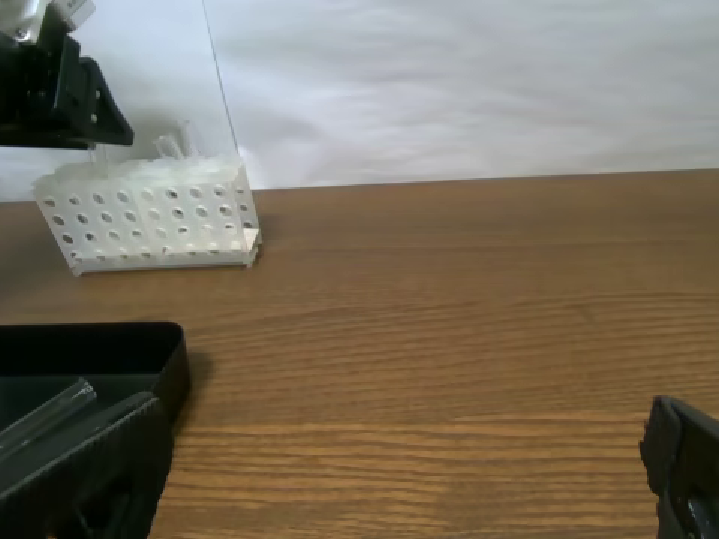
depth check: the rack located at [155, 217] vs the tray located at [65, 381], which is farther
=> I think the rack.
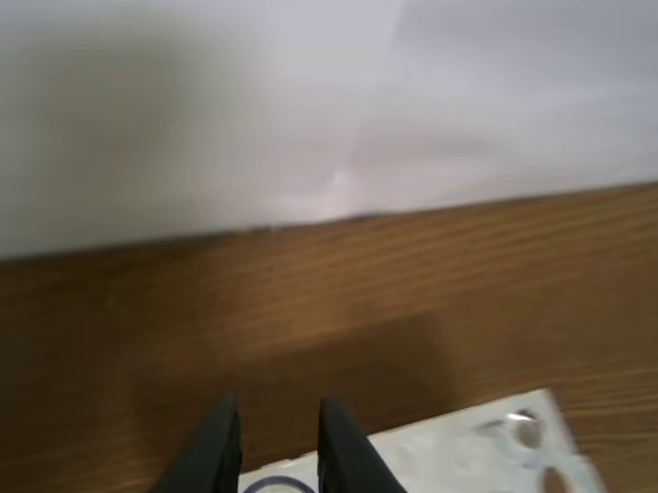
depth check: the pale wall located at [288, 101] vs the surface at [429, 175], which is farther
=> I think the surface at [429, 175].
